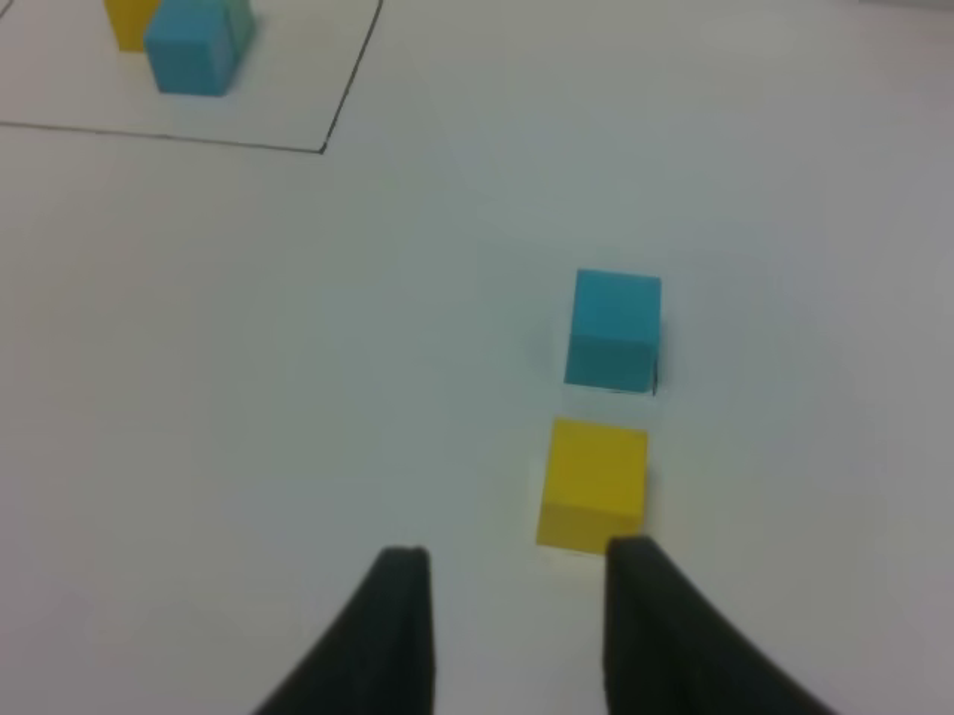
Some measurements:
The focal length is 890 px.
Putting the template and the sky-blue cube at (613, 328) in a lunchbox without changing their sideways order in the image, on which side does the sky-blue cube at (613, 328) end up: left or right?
Right.
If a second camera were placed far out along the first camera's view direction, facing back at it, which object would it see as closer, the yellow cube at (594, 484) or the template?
The template.
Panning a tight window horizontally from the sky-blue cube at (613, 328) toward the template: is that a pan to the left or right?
Left.
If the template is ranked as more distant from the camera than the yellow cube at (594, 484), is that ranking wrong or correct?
Correct.
